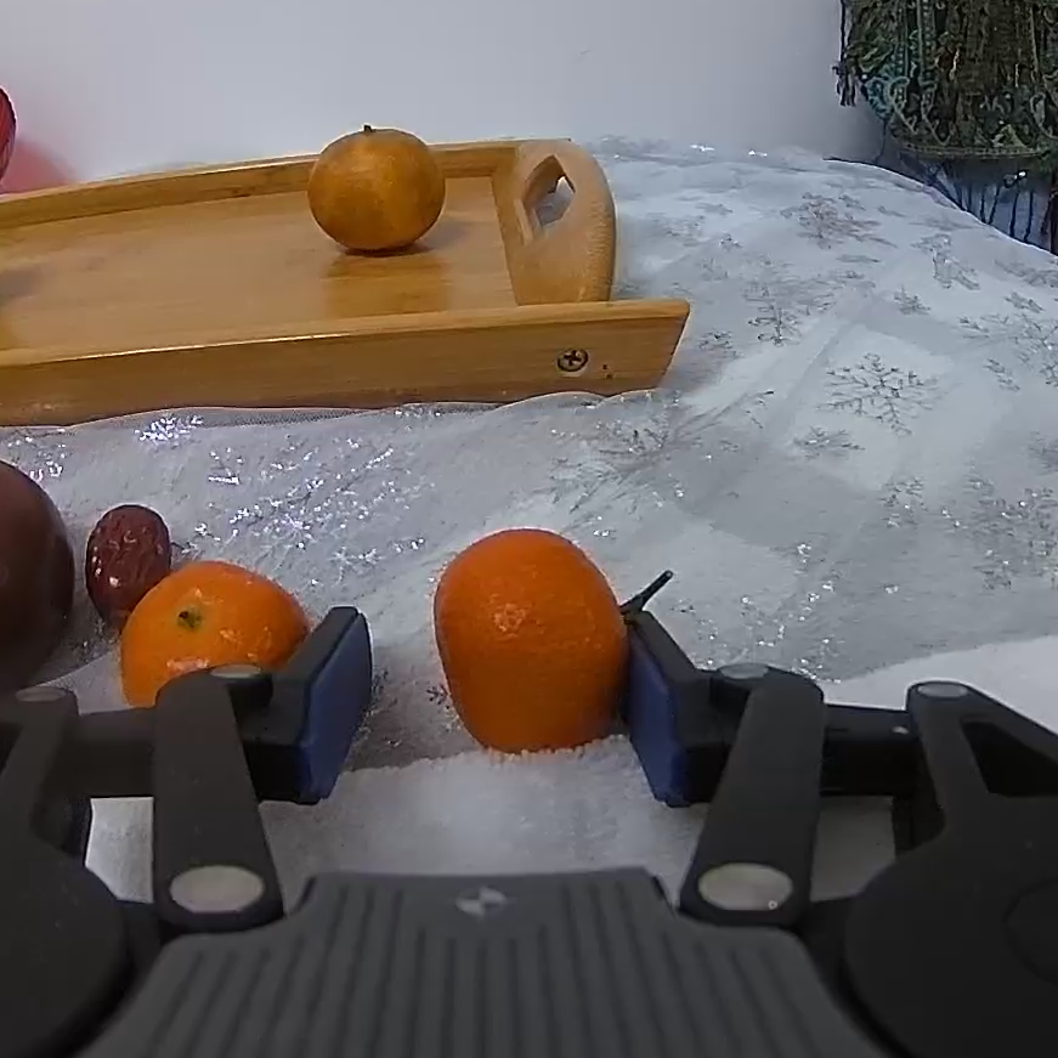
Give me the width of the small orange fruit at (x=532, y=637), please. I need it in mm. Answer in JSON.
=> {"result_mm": 27}
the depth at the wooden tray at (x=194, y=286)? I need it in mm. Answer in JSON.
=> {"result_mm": 340}
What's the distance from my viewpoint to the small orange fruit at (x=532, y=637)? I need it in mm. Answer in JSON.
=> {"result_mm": 122}
